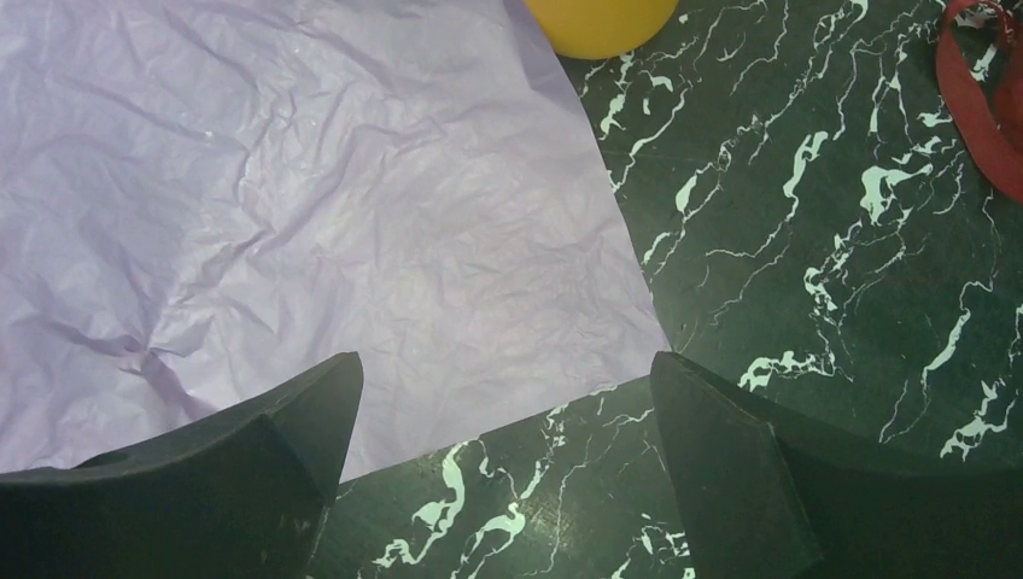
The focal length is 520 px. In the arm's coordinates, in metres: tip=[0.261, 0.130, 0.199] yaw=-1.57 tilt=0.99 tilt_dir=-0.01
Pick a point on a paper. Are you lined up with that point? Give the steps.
Paper: pixel (303, 175)
Going straight down, the gripper lands at: (495, 355)
Gap right in the image ~ -0.122 m
Gap up in the image ~ 0.116 m
Image right, in the arm's axes = (cos(yaw), sin(yaw)) = (cos(-1.57), sin(-1.57)) = (0.001, -1.000)
Image up, in the arm's axes = (-sin(yaw), cos(yaw)) = (1.000, 0.001)
Move = gap right * image right + gap up * image up = -0.122 * (0.001, -1.000) + 0.116 * (1.000, 0.001) = (0.116, 0.122) m
Target = tip + move = (0.261, 0.130) + (0.116, 0.122) = (0.377, 0.252) m
Distance to move = sqrt(0.116**2 + 0.122**2) = 0.168 m
Lined up (within 0.02 m)? 0.168 >= 0.02, so no
